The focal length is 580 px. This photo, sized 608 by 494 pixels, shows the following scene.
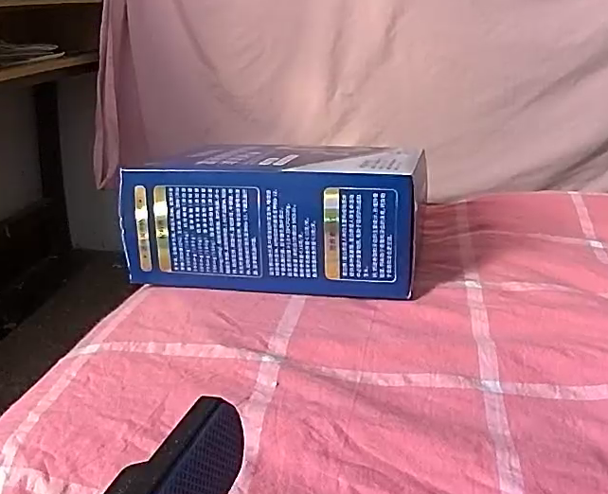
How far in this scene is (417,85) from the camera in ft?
4.141

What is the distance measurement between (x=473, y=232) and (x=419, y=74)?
91.0cm

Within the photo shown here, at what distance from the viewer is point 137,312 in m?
0.333

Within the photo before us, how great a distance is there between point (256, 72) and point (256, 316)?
3.601 feet

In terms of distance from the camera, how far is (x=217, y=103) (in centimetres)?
136.2

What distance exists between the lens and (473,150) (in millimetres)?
1280

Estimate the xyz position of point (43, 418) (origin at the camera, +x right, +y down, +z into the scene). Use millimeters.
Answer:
(-122, 74, 236)

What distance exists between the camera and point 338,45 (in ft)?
4.163

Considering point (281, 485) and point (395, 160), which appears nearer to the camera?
point (281, 485)

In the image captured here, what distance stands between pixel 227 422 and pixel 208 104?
132.6 cm

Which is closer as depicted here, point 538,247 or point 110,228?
point 538,247

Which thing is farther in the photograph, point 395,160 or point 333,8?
point 333,8

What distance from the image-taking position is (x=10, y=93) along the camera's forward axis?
4.631ft

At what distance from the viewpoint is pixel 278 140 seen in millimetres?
1365

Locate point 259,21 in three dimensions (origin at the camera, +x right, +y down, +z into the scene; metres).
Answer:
(-0.127, -0.513, 1.282)

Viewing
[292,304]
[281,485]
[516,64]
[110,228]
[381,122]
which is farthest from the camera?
[110,228]

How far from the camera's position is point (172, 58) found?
1325 mm

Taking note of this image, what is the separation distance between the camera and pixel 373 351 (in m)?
0.287

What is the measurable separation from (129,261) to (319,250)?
12.9 cm

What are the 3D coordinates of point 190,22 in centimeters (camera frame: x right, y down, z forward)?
(-29.6, -52.2, 130.8)

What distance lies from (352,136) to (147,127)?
0.506m

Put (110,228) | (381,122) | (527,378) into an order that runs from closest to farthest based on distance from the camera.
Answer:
(527,378) < (381,122) < (110,228)

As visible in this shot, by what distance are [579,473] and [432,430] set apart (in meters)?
0.063
